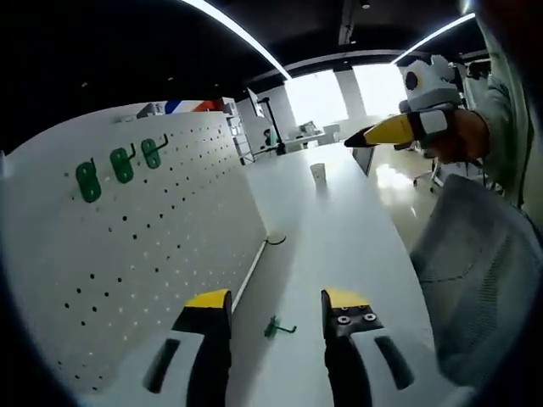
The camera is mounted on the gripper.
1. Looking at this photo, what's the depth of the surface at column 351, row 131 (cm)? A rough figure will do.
It's 478 cm away.
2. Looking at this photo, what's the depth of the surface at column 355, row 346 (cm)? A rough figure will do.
It's 5 cm away.
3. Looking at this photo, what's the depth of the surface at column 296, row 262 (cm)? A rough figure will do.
It's 39 cm away.
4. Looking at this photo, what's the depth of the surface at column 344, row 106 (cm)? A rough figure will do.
It's 453 cm away.
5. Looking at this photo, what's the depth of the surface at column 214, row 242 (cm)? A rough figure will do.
It's 30 cm away.
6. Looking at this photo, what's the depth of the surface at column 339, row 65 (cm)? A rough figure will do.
It's 394 cm away.
